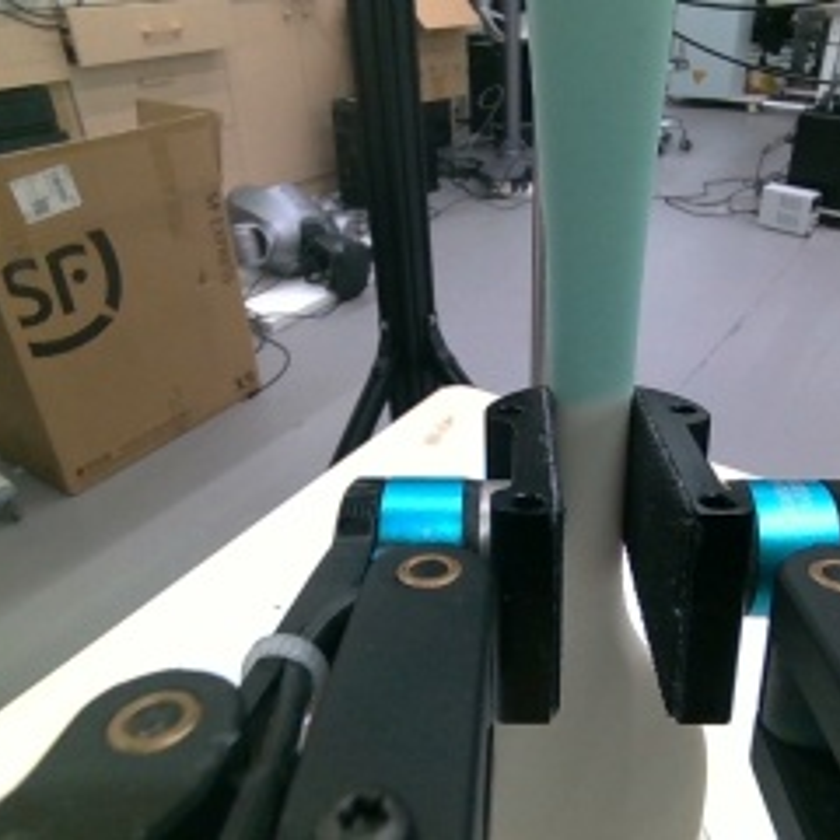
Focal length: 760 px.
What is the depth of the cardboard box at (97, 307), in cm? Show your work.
Physical size ≈ 65.6 cm
Opposite edges: (10, 155), (170, 435)
Size in pixels = √((170 − 10)² + (435 − 155)²) = 322 px
Depth = focal length × physical size ÷ size in pixels = 760 × 65.6 ÷ 322 = 154.8 cm
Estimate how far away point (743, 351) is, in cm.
217.5
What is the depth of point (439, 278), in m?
2.71
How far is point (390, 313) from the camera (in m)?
1.42
